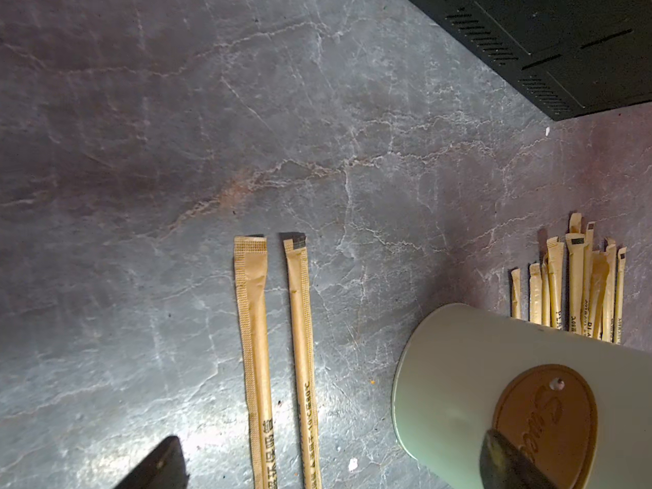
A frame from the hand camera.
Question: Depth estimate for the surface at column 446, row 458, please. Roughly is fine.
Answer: 18 cm

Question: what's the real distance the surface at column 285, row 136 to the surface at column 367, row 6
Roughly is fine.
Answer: 8 cm

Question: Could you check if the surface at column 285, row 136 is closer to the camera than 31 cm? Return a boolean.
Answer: true

